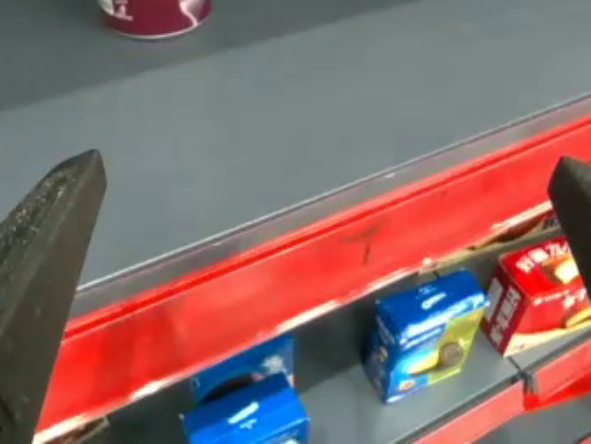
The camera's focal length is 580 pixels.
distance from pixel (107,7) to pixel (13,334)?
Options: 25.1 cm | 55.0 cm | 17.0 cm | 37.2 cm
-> 25.1 cm
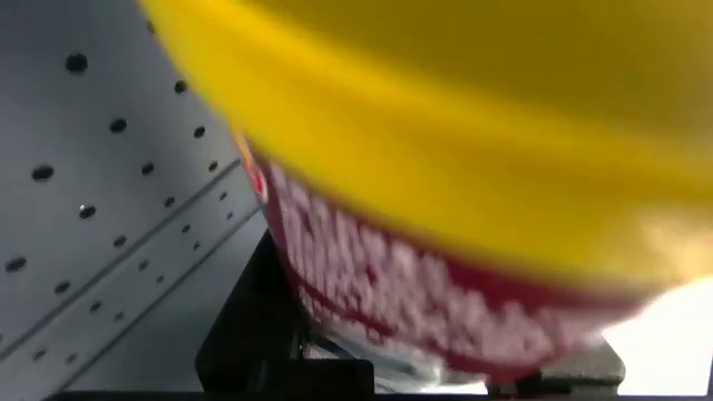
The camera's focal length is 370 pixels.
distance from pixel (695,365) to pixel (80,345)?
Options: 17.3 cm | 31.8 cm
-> 31.8 cm
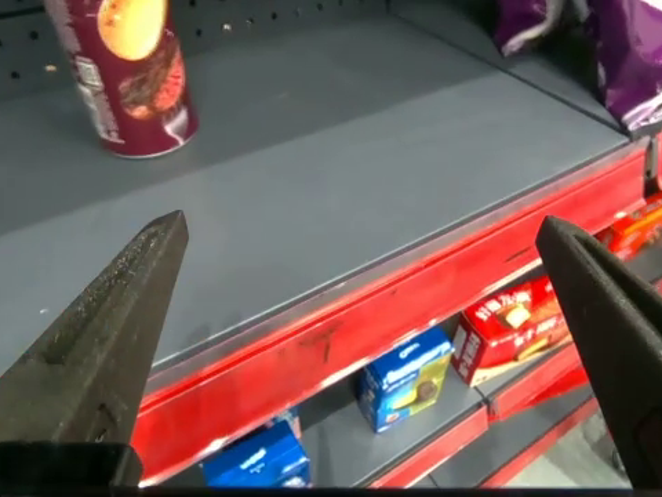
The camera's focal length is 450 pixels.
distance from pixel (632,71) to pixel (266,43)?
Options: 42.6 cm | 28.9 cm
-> 28.9 cm
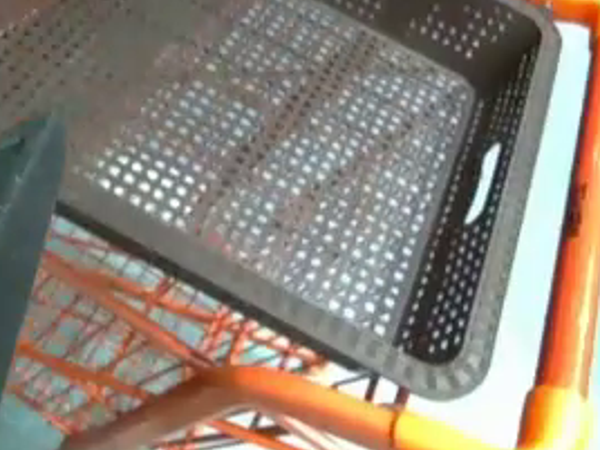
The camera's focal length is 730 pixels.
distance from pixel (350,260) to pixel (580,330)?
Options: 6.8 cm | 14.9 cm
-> 14.9 cm
